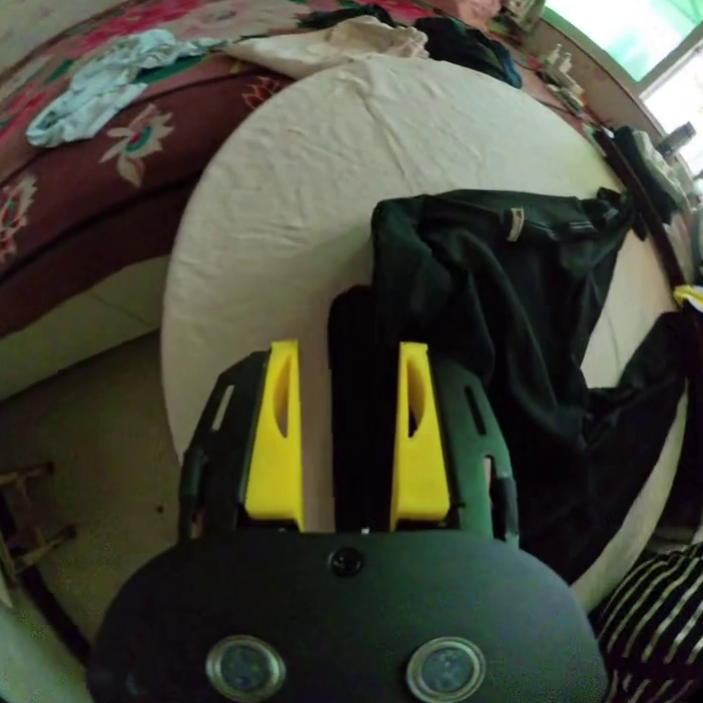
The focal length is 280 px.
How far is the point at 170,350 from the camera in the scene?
211 mm

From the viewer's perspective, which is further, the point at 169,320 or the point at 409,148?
the point at 409,148

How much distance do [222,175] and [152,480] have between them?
3.703 ft

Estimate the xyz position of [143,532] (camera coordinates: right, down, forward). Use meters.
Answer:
(-0.848, 0.747, 0.816)

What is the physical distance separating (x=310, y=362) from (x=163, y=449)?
1.02 m

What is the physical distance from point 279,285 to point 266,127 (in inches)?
8.67

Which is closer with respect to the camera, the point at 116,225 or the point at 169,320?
the point at 169,320

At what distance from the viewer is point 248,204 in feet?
0.81

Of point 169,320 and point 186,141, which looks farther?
point 186,141

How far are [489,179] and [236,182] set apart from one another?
0.34 m

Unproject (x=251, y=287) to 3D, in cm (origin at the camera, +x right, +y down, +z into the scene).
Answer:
(-8.9, -5.7, 23.5)

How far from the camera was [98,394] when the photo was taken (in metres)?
0.85

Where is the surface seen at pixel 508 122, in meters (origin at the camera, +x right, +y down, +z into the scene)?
(0.311, -0.447, 0.387)

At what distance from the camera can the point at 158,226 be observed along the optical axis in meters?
0.36

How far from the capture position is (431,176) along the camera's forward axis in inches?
11.94

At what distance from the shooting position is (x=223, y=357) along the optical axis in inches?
8.67

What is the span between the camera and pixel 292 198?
25.9 cm

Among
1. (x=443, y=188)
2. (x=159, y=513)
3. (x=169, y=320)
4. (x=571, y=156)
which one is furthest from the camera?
(x=159, y=513)

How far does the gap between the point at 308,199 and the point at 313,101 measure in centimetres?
19.0

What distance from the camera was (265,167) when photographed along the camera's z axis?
259 mm

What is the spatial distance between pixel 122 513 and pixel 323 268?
4.283ft

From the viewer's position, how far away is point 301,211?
0.847 ft

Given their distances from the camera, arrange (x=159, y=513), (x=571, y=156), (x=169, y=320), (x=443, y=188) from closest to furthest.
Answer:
(x=169, y=320)
(x=443, y=188)
(x=571, y=156)
(x=159, y=513)
